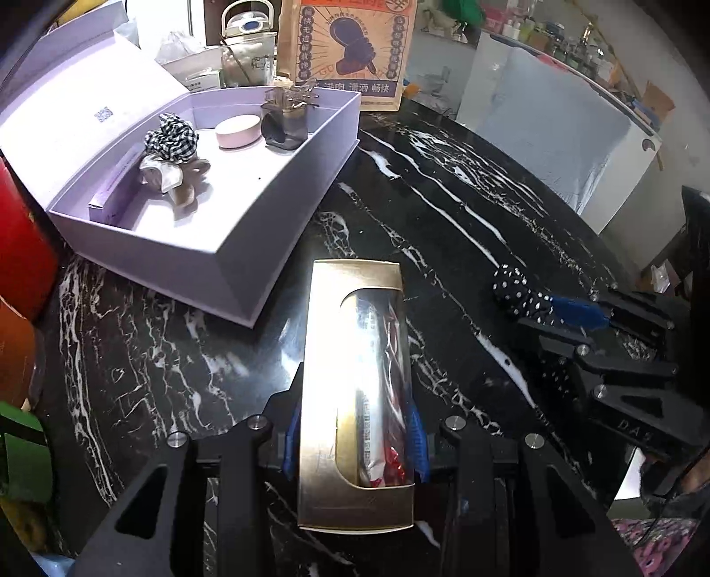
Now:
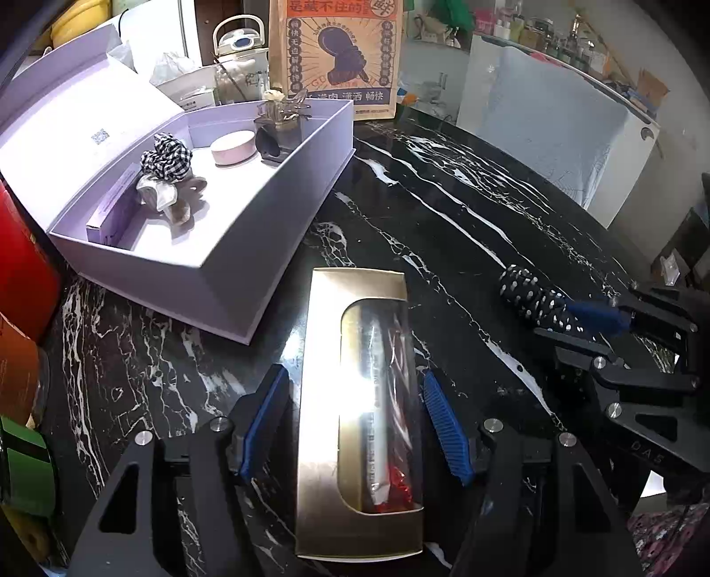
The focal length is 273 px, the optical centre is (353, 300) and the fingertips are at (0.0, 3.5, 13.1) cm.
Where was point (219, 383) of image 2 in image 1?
[223, 364]
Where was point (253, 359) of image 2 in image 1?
[257, 342]
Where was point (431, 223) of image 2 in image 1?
[431, 218]
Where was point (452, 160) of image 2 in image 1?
[453, 157]
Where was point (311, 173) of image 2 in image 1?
[318, 163]
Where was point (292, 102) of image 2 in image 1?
[300, 91]
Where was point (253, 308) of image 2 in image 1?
[257, 293]
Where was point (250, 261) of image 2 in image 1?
[258, 247]
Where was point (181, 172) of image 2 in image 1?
[187, 154]
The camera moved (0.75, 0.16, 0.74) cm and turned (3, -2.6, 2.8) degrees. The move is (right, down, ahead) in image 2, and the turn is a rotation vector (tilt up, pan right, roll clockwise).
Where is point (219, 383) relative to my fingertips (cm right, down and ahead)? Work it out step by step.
Match in image 1: (223, 364)
Lens distortion: too large to triangulate
Depth ≈ 12.2 cm
Right of the camera ≈ -6.8 cm
Down from the camera ≈ 4.2 cm
Offset = (right, down, depth) - fingertips = (-6.8, 4.2, 12.2) - (0.0, 3.5, 13.1) = (-6.8, 0.7, -0.9) cm
Between the fingers? no
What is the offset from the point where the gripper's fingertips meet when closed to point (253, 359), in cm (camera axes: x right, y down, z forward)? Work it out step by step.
Match in image 1: (257, 342)
Lens distortion: small
With the camera's turn undone = (257, 342) rotated by (-3, 2.6, -2.8) degrees = (272, 360)
Parallax in x = 272 - 253 = 19 px
Pixels from centre = 272 - 353 = -81 px
Depth = (focal length * move right - pixels from centre * move ahead) / parallax = (273 * 0.75 - (-81) * 0.74) / 19 = (204.75 - (-59.94)) / 19 = 264.69 / 19 = 13.9 cm
Right of the camera ≈ -5.5 cm
Down from the camera ≈ 3.2 cm
Offset = (right, down, depth) - fingertips = (-5.5, 3.2, 13.9) - (0.0, 3.5, 13.1) = (-5.5, -0.3, 0.8) cm
Between the fingers? no
